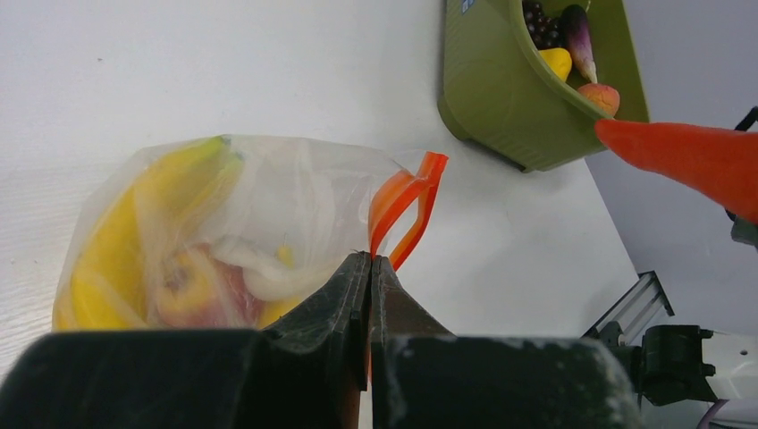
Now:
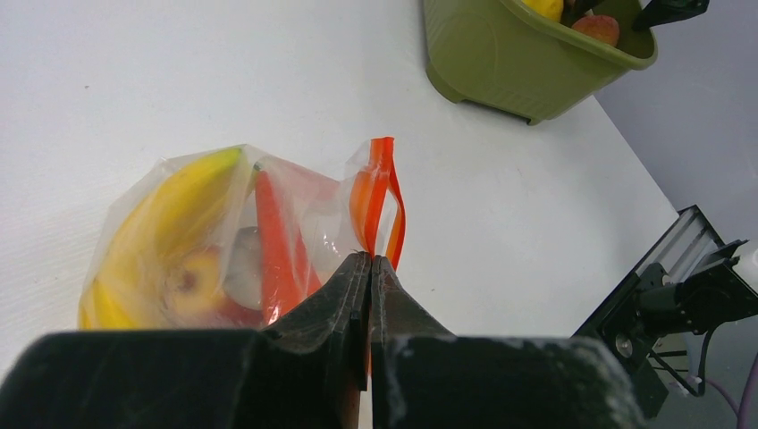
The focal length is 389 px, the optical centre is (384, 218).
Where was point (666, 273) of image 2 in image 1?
[622, 332]
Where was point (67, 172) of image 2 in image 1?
[65, 147]
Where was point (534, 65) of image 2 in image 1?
[543, 122]
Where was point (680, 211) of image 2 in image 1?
[640, 274]
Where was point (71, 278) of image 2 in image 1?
[53, 263]
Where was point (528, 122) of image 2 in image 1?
[522, 170]
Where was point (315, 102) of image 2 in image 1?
[328, 116]
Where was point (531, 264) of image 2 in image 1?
[507, 308]
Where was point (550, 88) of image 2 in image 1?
[551, 145]
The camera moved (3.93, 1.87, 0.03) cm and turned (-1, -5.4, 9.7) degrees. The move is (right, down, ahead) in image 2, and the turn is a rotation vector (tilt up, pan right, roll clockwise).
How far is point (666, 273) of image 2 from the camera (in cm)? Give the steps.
Same point in image 1: (622, 332)
Lens distortion: small
With the camera's turn undone = (622, 332) rotated by (1, 5.4, -9.7) degrees = (691, 285)
Disparity in x = 691 − 666 = 25 px
Pixels from centre = 691 − 384 = 307 px
Depth = (focal length × move right − pixels from centre × move ahead) / disparity = (389 × 3.93 − 307 × 0.03) / 25 = (1528.77 − 9.21) / 25 = 1519.56 / 25 = 60.8 cm
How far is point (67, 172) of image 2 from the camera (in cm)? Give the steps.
Same point in image 1: (65, 147)
Lens distortion: small
With the camera's turn undone = (65, 147) rotated by (1, 5.4, -9.7) degrees = (114, 193)
Disparity in x = 114 − 67 = 47 px
Pixels from centre = 114 − 384 = -270 px
Depth = (focal length × move right − pixels from centre × move ahead) / disparity = (389 × 3.93 − (-270) × 0.03) / 47 = (1528.77 − (-8.1)) / 47 = 1536.87 / 47 = 32.7 cm
